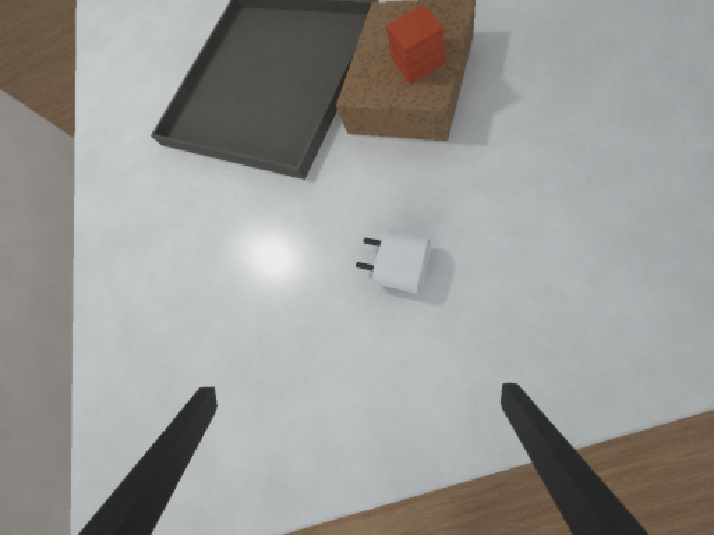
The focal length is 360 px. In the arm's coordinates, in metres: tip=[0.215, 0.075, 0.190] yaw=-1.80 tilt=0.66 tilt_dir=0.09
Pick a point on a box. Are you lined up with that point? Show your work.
Box: at (386, 89)
Spot straight below the gripper: (407, 393)
Gap right in the image ≈ 0.003 m
Gap up in the image ≈ 0.213 m
Image right, in the arm's axes = (cos(yaw), sin(yaw)) = (cos(-1.80), sin(-1.80)) = (-0.227, -0.974)
Image up, in the arm's axes = (-sin(yaw), cos(yaw)) = (0.974, -0.227)
Move = gap right · image right + gap up · image up = 0.003 · (-0.227, -0.974) + 0.213 · (0.974, -0.227) = (0.207, -0.051) m
Target = tip + move = (0.215, 0.075) + (0.207, -0.051) = (0.422, 0.024) m
Distance to move = √(0.207² + (-0.051)²) = 0.213 m
Lined up (within 0.02 m)? 0.213 ≥ 0.02, so no
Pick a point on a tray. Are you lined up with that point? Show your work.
Tray: at (265, 84)
Spot straight below the gripper: (407, 393)
Gap right in the image ≈ -0.117 m
Gap up in the image ≈ 0.282 m
Image right, in the arm's axes = (cos(yaw), sin(yaw)) = (cos(-1.80), sin(-1.80)) = (-0.227, -0.974)
Image up, in the arm's axes = (-sin(yaw), cos(yaw)) = (0.974, -0.227)
Move = gap right · image right + gap up · image up = -0.117 · (-0.227, -0.974) + 0.282 · (0.974, -0.227) = (0.301, 0.050) m
Target = tip + move = (0.215, 0.075) + (0.301, 0.050) = (0.516, 0.125) m
Distance to move = √(0.301² + 0.050²) = 0.305 m
Lined up (within 0.02 m)? 0.305 ≥ 0.02, so no
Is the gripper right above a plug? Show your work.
Plug: at (399, 261)
Spot straight below the gripper: (407, 393)
Gap right in the image ≈ 0.003 m
Gap up in the image ≈ 0.082 m
Image right, in the arm's axes = (cos(yaw), sin(yaw)) = (cos(-1.80), sin(-1.80)) = (-0.227, -0.974)
Image up, in the arm's axes = (-sin(yaw), cos(yaw)) = (0.974, -0.227)
Move = gap right · image right + gap up · image up = 0.003 · (-0.227, -0.974) + 0.082 · (0.974, -0.227) = (0.079, -0.022) m
Target = tip + move = (0.215, 0.075) + (0.079, -0.022) = (0.294, 0.053) m
Distance to move = √(0.079² + (-0.022)²) = 0.082 m
Lined up (within 0.02 m)? 0.082 ≥ 0.02, so no
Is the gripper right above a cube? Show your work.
Cube: at (416, 43)
Spot straight below the gripper: (407, 393)
Gap right in the image ≈ 0.027 m
Gap up in the image ≈ 0.218 m
Image right, in the arm's axes = (cos(yaw), sin(yaw)) = (cos(-1.80), sin(-1.80)) = (-0.227, -0.974)
Image up, in the arm's axes = (-sin(yaw), cos(yaw)) = (0.974, -0.227)
Move = gap right · image right + gap up · image up = 0.027 · (-0.227, -0.974) + 0.218 · (0.974, -0.227) = (0.206, -0.076) m
Target = tip + move = (0.215, 0.075) + (0.206, -0.076) = (0.421, -0.001) m
Distance to move = √(0.206² + (-0.076)²) = 0.220 m
Lined up (within 0.02 m)? 0.220 ≥ 0.02, so no
